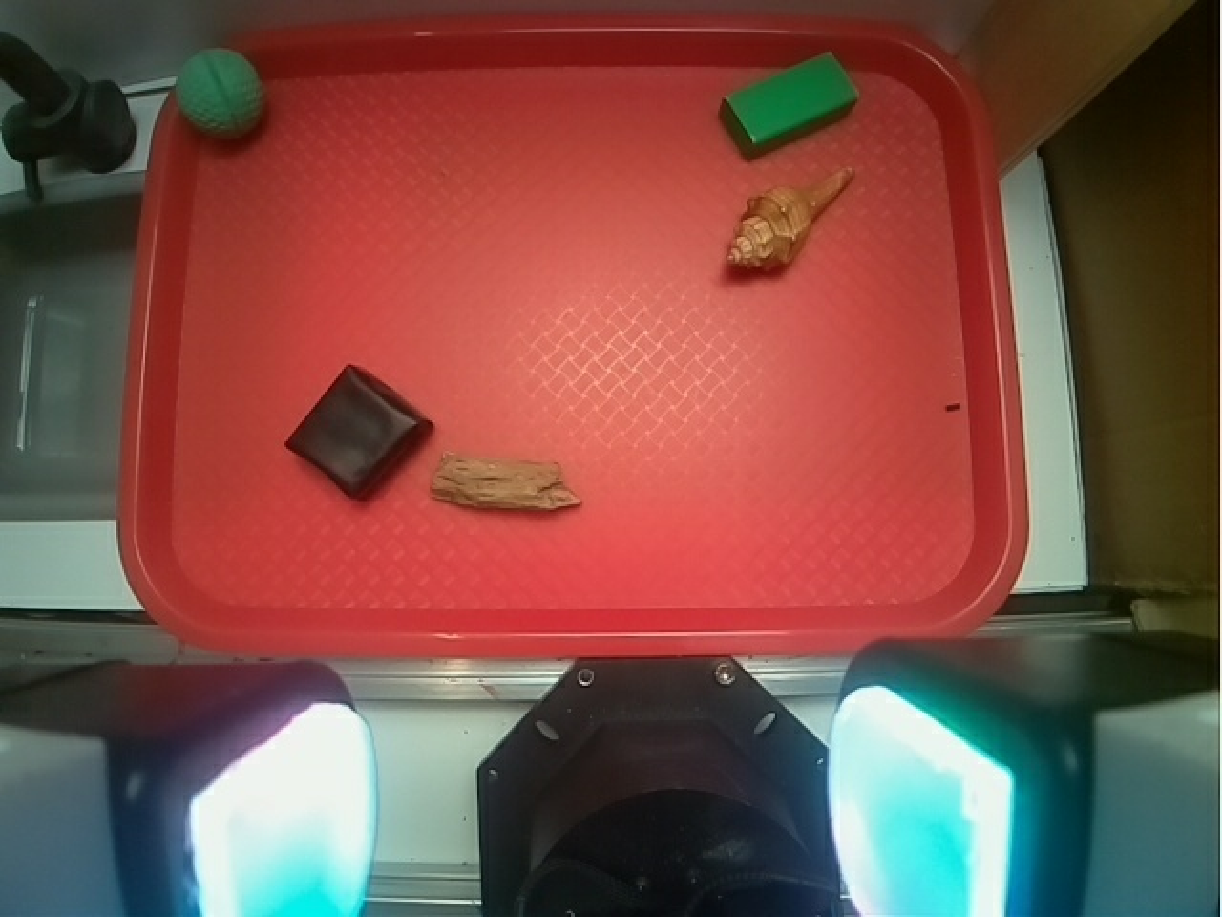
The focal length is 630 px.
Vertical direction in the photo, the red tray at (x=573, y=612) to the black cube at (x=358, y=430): up.
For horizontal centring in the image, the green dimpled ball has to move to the right.
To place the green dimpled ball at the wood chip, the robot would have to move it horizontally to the right in the image.
